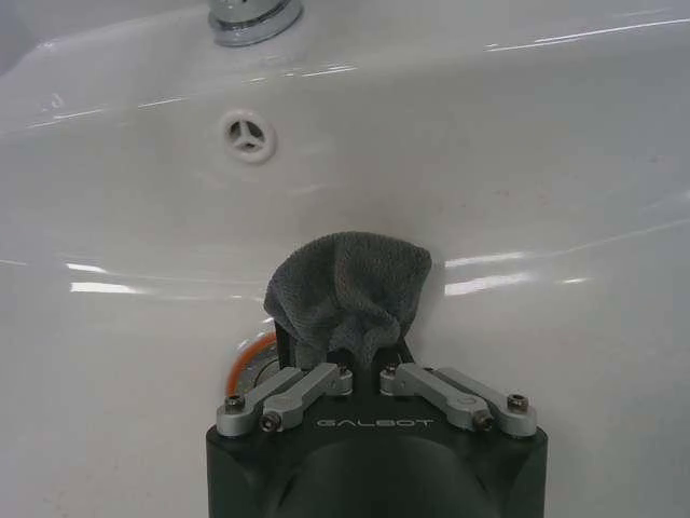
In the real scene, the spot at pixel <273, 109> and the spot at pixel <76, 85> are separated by 14 cm, point to point.
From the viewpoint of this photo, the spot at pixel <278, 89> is 21 cm away.
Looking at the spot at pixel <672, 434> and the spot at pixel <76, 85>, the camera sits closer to the spot at pixel <672, 434>.
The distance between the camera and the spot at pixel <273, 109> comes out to 21 cm.
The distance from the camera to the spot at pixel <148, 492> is 24 cm.
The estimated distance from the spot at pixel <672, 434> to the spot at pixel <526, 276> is 10 cm.
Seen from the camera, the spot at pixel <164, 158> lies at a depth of 24 cm.
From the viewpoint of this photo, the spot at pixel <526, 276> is 23 cm away.
